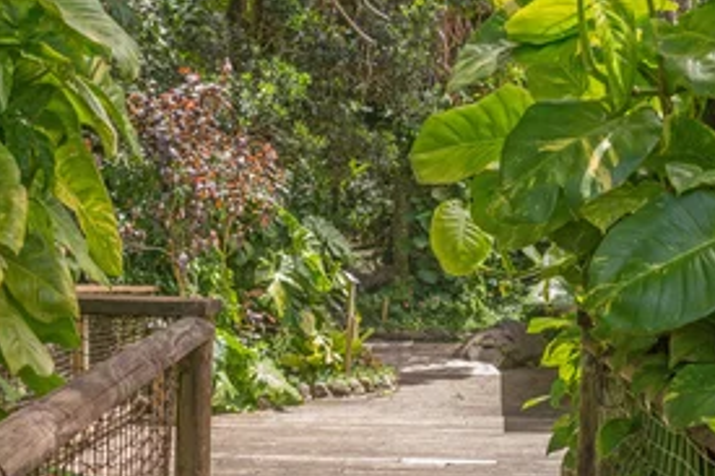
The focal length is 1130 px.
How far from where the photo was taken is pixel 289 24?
1048cm

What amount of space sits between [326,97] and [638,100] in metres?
9.04

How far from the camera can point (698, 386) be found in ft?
4.80

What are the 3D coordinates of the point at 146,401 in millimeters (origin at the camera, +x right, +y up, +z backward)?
(-426, -333, -2304)

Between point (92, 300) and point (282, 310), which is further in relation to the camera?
point (282, 310)

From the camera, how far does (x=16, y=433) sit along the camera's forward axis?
1398mm

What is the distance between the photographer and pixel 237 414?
6.87m

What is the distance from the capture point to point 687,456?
174 cm

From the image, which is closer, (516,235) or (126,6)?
(516,235)

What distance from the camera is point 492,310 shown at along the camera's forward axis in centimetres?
1141

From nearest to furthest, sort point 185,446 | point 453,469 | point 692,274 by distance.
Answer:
point 692,274 < point 185,446 < point 453,469

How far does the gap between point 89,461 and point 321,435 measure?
13.7ft

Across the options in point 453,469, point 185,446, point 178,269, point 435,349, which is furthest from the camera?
point 435,349

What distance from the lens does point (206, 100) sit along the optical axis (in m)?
7.69

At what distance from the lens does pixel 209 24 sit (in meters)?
10.1

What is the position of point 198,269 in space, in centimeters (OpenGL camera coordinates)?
(-106, -21, -766)

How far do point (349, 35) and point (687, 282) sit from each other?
9.18 meters

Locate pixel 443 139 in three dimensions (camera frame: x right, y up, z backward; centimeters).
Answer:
(15, 17, -197)

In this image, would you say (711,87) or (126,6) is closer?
(711,87)

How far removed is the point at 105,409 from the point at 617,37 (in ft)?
3.13

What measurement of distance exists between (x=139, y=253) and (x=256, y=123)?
202cm

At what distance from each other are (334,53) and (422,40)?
854mm

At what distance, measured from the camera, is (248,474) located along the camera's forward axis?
5.08 m
